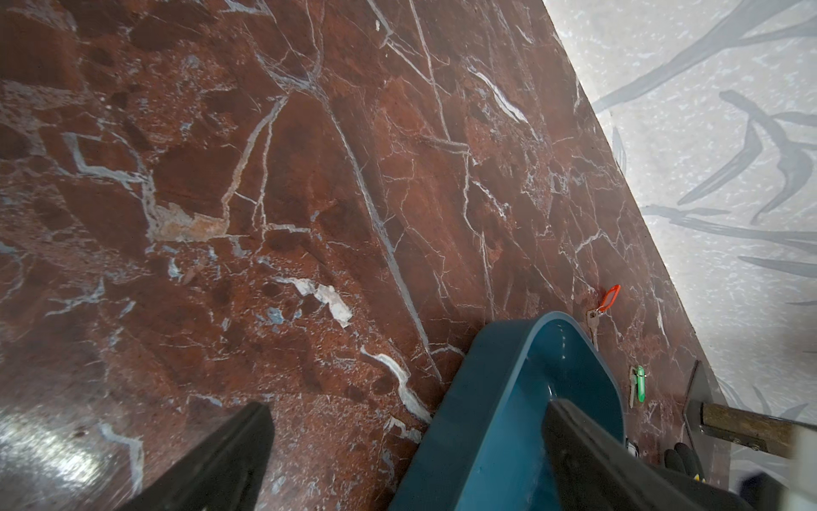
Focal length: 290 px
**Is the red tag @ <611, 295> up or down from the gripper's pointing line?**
down

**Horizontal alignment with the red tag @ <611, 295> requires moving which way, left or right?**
right

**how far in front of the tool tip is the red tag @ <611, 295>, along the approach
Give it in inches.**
around 10.2 in

